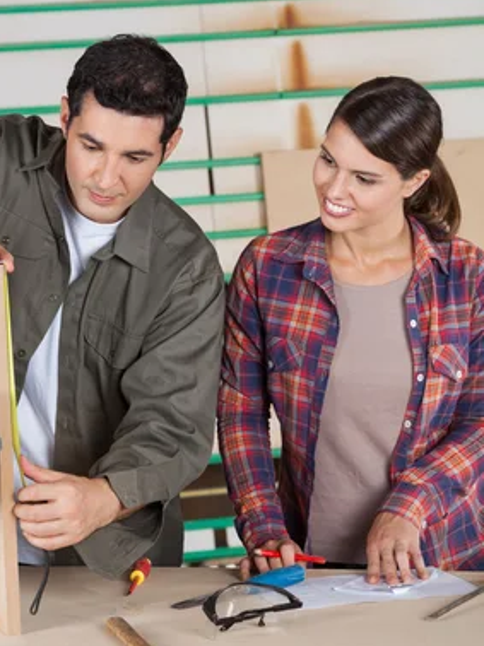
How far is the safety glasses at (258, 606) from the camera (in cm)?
191.6
